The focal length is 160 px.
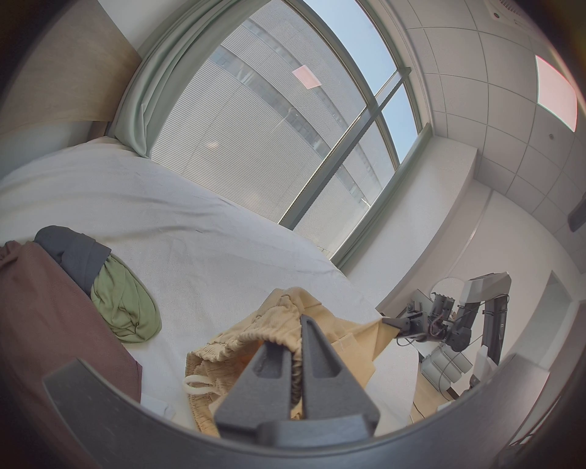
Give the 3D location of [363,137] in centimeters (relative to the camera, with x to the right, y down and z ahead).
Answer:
(77.4, -106.2, 146.5)

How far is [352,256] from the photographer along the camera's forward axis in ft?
6.959

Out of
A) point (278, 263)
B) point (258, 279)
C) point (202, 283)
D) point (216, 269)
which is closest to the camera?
point (202, 283)

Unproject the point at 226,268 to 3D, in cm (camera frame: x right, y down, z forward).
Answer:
(-19.5, 10.0, 43.9)

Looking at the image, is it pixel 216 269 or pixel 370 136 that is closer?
pixel 216 269

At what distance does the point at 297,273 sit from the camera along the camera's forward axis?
74.8cm

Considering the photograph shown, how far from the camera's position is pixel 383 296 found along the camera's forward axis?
172.5cm

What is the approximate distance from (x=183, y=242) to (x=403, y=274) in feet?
7.002

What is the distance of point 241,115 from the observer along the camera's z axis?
94.5 centimetres

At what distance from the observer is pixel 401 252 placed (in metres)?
1.734

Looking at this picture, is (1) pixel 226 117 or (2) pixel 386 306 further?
(2) pixel 386 306

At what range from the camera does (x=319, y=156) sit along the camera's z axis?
4.721 ft

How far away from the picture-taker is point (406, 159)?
181.5cm

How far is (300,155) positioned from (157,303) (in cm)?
144.2

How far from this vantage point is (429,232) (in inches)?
61.69

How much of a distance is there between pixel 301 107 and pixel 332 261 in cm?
181.3

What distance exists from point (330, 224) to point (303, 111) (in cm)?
124.4

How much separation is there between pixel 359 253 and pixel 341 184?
3.290 feet

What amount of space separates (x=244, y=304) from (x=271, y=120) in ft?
4.180

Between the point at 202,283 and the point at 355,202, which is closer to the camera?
the point at 202,283

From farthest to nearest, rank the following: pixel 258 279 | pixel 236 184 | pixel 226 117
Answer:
pixel 236 184 > pixel 226 117 > pixel 258 279

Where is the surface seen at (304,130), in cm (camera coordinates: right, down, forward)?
(10.1, -90.7, 122.7)

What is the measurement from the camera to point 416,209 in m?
1.726
